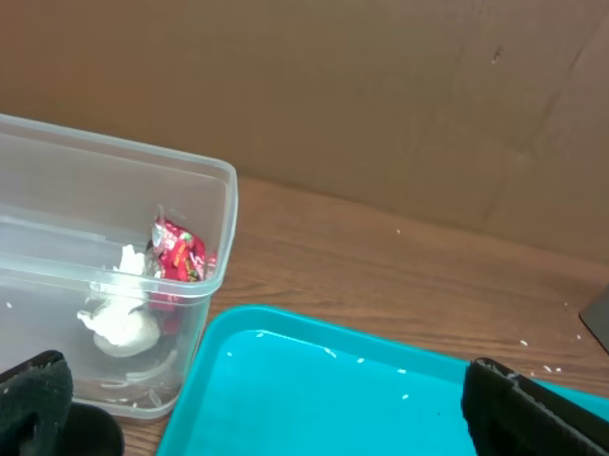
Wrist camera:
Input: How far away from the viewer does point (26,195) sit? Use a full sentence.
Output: The camera sees point (26,195) at a depth of 360 millimeters.
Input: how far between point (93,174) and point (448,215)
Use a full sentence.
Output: distance from point (93,174) to point (448,215) is roughly 513 millimeters
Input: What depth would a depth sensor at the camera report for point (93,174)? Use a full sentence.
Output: Point (93,174) is at a depth of 349 millimeters.
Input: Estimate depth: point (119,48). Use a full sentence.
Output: Looking through the camera, point (119,48) is about 537 millimeters away.
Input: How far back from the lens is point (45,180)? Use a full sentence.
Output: By my estimate, point (45,180) is 352 millimeters from the camera.
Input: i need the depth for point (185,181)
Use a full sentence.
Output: Point (185,181) is at a depth of 354 millimeters.
